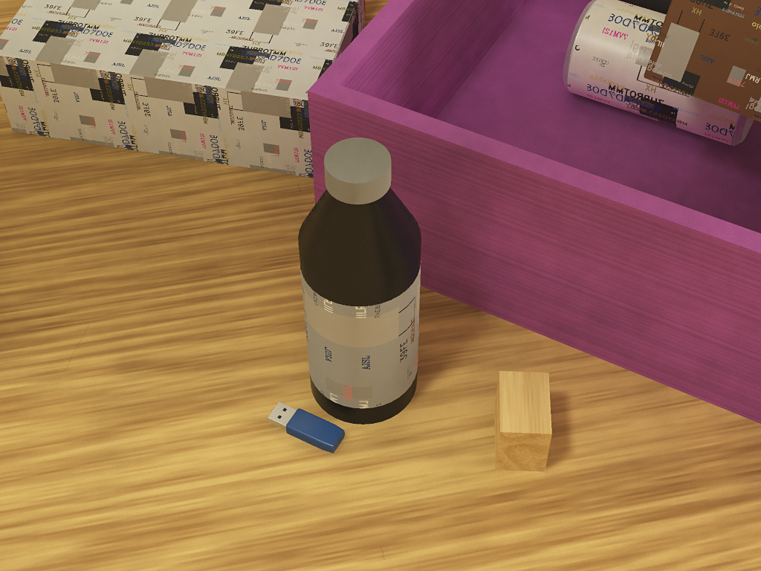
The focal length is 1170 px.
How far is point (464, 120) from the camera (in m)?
0.784
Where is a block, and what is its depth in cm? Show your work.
Position in the image: (522, 421)
Edge pixels: (523, 372), (523, 470)
Size in the image = 470 - 372 = 98 px
Real size ~ 5.1 cm
Distance from the camera = focal length * real size / size in the image = 1170 * 5.1 / 98 = 60.9 cm
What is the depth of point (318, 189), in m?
0.677
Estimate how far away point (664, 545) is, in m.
0.580
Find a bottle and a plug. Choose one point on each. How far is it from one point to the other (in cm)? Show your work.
Bottle: at (360, 288), depth ~ 54.3 cm
Plug: at (307, 427), depth ~ 61.8 cm
Gap in the image plane ~ 7.9 cm
Depth gap = 61.8 - 54.3 = 7.5 cm
Distance = sqrt(gap in the image plane**2 + depth gap**2) = sqrt(7.9**2 + 7.5**2) = 10.9 cm
